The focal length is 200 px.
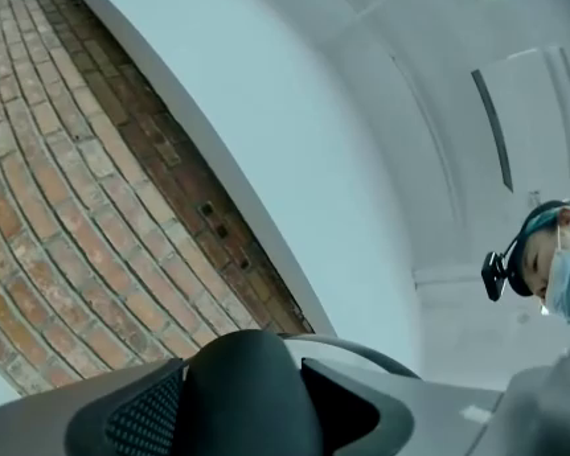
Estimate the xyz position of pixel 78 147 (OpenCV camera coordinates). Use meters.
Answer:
(-0.446, -0.210, 0.299)

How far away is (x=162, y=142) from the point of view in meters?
0.466

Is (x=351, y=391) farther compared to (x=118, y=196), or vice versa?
(x=118, y=196)

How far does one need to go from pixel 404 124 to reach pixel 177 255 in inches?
56.57

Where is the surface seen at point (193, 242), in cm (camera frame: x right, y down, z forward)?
(-23.4, 3.3, 48.0)

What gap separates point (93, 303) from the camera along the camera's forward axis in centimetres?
26.5

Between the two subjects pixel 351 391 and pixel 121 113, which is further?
pixel 121 113

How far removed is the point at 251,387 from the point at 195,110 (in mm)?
571

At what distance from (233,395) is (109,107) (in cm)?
65.2

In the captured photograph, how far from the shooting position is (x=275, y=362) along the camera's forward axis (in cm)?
9.0

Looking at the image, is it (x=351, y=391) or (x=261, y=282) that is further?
(x=261, y=282)

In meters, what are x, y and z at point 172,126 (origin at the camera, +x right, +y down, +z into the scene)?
(-0.307, -0.308, 0.499)

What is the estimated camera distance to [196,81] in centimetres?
41.8

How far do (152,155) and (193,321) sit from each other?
44.9cm

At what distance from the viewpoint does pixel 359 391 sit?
0.204ft

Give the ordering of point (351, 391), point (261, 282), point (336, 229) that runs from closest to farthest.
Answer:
point (351, 391)
point (261, 282)
point (336, 229)

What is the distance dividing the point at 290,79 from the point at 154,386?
1022 mm

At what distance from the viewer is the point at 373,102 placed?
1.203m

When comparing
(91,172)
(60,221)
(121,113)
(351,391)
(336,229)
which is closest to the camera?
(351,391)

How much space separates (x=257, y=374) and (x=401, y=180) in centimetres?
150.1

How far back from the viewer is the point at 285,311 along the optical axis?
27.18 inches

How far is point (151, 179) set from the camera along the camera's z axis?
0.426m

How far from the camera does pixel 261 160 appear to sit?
0.522 m
